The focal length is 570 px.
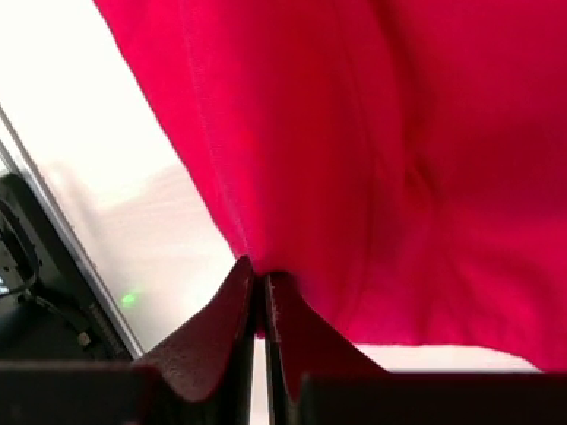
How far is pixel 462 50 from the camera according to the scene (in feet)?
0.478

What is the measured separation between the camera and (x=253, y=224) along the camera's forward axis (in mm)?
154

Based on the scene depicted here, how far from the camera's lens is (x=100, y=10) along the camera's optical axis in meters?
0.194

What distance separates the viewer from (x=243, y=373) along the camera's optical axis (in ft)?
0.296

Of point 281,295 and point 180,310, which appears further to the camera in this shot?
point 180,310

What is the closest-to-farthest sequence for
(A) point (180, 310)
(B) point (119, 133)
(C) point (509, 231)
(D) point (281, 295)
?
1. (D) point (281, 295)
2. (C) point (509, 231)
3. (B) point (119, 133)
4. (A) point (180, 310)

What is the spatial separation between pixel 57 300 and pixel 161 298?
2.78 inches

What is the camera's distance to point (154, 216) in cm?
25.9

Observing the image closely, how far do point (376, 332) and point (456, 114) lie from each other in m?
0.086

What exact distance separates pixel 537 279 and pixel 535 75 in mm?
63

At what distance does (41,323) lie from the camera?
12.02 inches

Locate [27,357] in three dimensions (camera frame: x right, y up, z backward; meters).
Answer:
(-0.132, -0.074, -0.291)

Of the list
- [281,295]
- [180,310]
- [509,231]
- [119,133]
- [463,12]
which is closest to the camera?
[281,295]

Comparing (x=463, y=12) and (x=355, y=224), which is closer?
(x=463, y=12)

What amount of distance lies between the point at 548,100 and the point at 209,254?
15.5 centimetres

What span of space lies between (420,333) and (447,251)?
0.037 metres

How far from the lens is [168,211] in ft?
0.823

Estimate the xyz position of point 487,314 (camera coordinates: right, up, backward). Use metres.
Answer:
(0.065, -0.033, -0.186)

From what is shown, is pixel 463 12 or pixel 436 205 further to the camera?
pixel 436 205

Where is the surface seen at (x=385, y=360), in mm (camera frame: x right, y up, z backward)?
(41, -59, -233)

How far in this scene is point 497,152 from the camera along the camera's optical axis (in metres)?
0.155

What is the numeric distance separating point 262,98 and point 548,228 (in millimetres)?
87

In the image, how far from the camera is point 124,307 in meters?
0.312
